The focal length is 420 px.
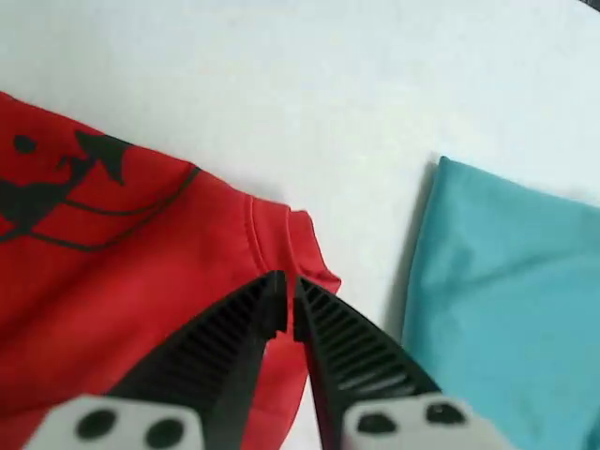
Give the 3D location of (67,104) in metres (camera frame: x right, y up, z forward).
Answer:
(-0.127, 0.063, 0.223)

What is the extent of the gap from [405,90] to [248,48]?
9.8 centimetres

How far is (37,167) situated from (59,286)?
0.197 feet

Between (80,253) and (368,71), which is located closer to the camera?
(80,253)

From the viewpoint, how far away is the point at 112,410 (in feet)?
0.24

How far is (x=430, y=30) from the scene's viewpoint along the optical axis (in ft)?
0.90

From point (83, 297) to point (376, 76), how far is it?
20.2 cm

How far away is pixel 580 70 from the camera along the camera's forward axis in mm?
291

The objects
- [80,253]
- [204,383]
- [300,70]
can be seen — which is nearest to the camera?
[204,383]

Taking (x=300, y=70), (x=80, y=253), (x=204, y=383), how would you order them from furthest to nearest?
(x=300, y=70)
(x=80, y=253)
(x=204, y=383)

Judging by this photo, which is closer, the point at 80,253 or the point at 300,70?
the point at 80,253

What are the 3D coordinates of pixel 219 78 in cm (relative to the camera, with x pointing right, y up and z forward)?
(-5.1, 8.4, 24.2)

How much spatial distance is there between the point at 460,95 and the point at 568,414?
0.20m

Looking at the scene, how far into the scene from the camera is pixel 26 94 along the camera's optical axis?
21.9cm

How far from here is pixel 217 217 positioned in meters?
0.21

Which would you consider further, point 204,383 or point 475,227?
point 475,227

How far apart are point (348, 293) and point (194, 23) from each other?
0.18 meters

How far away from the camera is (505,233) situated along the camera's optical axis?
0.782ft

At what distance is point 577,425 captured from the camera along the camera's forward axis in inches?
9.17

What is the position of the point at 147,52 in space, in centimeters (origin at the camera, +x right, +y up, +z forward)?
(-9.0, 9.6, 23.6)

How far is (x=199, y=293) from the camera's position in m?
0.20

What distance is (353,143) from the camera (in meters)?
0.25

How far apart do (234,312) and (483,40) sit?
0.26 meters
